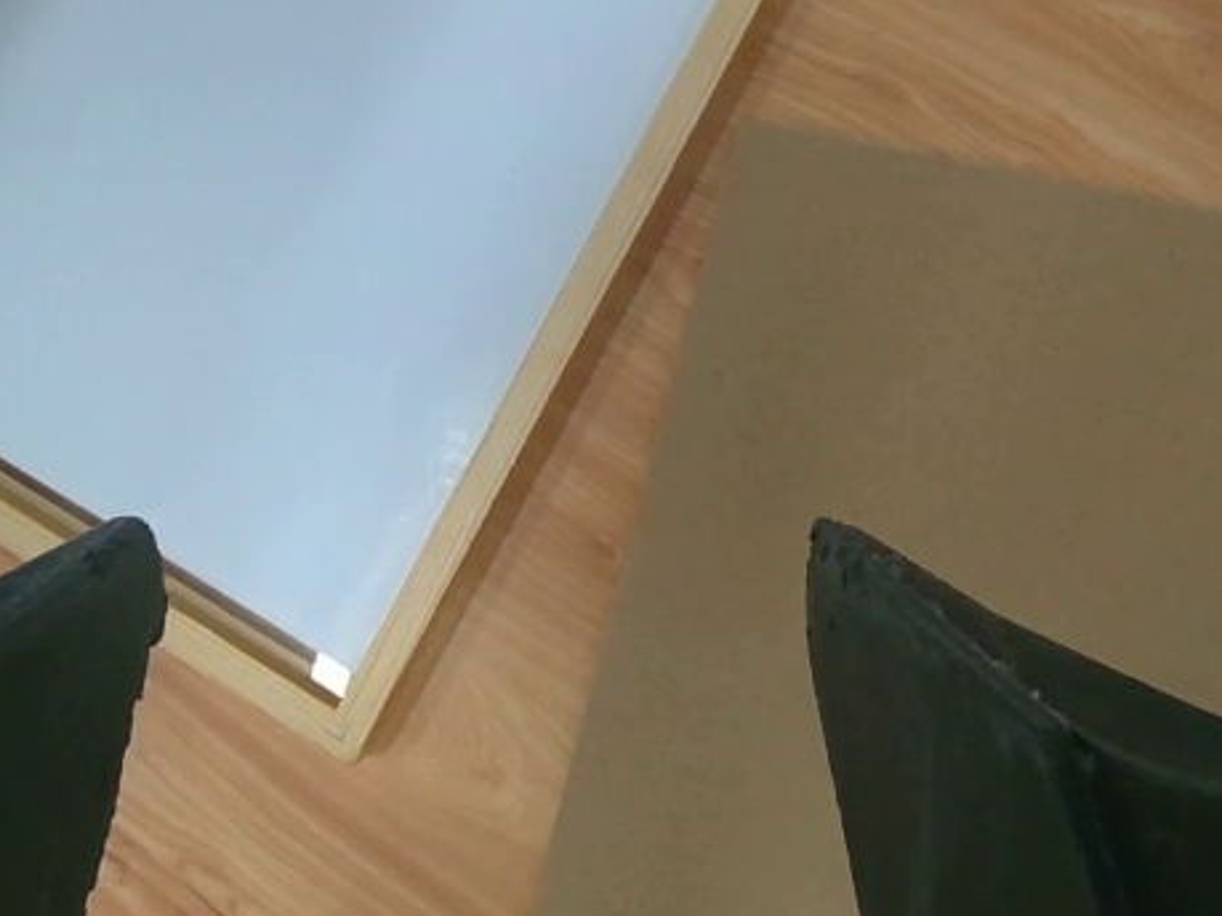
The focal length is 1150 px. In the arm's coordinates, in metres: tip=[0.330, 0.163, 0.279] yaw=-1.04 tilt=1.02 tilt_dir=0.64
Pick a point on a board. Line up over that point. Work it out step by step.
Board: pixel (193, 230)
Spot straight below the gripper: (629, 560)
Gap right in the picture ≈ -0.170 m
Gap up in the picture ≈ 0.130 m
Picture right, in the arm's axes = (cos(yaw), sin(yaw)) = (cos(-1.04), sin(-1.04)) = (0.506, -0.862)
Picture up, in the arm's axes = (-sin(yaw), cos(yaw)) = (0.862, 0.506)
Move = gap right × picture right + gap up × picture up = -0.170 × (0.506, -0.862) + 0.130 × (0.862, 0.506) = (0.026, 0.212) m
Goal = tip + move = (0.330, 0.163) + (0.026, 0.212) = (0.356, 0.375) m
Length of the move = √(0.026² + 0.212²) = 0.214 m
Lined up already (within 0.02 m)? 0.214 ≥ 0.02, so no
